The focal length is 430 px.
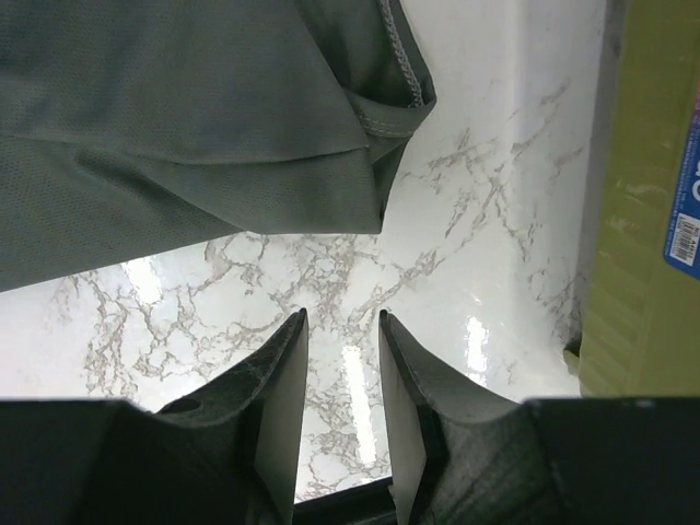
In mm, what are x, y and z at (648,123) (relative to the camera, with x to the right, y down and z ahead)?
(116, -54, 163)

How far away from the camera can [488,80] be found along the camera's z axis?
7.47 inches

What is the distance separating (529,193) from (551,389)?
5.93 inches

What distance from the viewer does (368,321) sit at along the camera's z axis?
0.233m

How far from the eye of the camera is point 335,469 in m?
0.281

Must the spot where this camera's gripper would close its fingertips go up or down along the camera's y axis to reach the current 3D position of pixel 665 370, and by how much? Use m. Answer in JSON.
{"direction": "down", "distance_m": 0.024}

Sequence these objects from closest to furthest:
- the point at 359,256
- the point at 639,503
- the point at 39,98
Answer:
the point at 639,503, the point at 39,98, the point at 359,256

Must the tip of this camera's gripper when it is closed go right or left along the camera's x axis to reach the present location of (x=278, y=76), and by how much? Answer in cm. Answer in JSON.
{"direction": "left", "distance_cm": 2.5}

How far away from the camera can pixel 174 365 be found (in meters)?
0.219

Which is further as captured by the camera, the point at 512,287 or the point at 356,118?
the point at 512,287

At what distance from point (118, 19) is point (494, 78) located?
15.2 cm

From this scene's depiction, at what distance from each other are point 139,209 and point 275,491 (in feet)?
0.442

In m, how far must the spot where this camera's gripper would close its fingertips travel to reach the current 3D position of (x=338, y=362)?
0.099

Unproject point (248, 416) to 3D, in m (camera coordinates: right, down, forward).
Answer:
(-0.015, 0.024, 0.067)

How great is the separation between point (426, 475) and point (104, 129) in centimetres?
16.3

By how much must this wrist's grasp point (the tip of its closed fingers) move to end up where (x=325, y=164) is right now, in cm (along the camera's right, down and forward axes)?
(-0.7, -6.1, 2.5)

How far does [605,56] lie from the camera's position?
7.72 inches

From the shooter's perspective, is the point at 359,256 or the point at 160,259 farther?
the point at 359,256

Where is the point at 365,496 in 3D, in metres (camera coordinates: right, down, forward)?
(0.013, 0.165, 0.301)

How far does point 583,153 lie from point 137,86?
8.17 inches

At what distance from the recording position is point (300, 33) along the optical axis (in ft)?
0.526

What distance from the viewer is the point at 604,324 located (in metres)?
0.217

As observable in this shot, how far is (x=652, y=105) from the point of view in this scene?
0.159 metres

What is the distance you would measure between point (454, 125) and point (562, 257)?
0.107 meters

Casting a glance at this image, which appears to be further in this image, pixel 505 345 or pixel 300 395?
pixel 505 345

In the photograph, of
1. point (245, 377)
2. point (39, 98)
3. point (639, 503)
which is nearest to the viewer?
point (639, 503)

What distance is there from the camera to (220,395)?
0.079 metres
